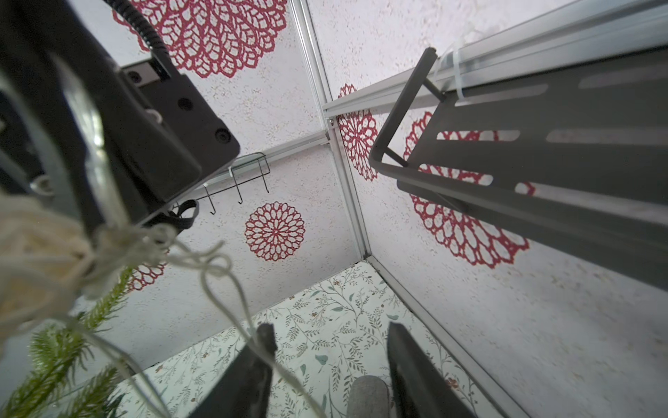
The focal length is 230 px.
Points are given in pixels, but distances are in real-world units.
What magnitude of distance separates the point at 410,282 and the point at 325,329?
8.78 inches

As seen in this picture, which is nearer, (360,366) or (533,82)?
(533,82)

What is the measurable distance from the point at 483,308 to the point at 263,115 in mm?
594

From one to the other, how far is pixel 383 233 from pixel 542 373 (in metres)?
0.364

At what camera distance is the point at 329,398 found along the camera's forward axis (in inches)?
15.94

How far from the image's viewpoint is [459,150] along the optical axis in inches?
7.41

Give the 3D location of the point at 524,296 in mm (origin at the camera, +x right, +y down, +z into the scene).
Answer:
(227, 100, 274)

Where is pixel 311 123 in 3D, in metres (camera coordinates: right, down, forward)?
(-0.054, -0.209, 0.642)

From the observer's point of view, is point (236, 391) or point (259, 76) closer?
point (236, 391)

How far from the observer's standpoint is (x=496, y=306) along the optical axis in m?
0.321

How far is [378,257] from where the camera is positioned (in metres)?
0.713

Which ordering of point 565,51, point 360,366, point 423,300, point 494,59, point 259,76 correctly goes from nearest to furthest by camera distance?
point 565,51 → point 494,59 → point 360,366 → point 423,300 → point 259,76

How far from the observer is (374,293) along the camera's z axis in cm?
58.5

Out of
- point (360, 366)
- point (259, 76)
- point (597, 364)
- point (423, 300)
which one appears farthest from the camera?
point (259, 76)

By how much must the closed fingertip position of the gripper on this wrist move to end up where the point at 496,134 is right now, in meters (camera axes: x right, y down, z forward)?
(0.119, -0.098, 0.074)

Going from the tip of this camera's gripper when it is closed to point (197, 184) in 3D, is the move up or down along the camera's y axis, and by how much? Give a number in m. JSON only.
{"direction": "up", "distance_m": 0.060}

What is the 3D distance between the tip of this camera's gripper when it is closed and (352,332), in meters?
0.463

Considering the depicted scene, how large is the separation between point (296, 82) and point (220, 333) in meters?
0.653

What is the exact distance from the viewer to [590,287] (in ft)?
0.678

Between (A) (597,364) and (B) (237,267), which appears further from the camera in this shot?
(B) (237,267)

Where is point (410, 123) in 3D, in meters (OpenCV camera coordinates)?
(0.120, -0.114, 0.352)

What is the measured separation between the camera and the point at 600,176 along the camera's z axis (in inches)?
4.31

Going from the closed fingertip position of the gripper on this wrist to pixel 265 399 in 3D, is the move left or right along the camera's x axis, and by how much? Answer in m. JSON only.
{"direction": "left", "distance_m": 0.025}

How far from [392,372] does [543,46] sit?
200 millimetres

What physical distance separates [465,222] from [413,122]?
5.95 inches

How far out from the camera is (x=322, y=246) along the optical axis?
29.28 inches

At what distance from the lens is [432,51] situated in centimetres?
21.5
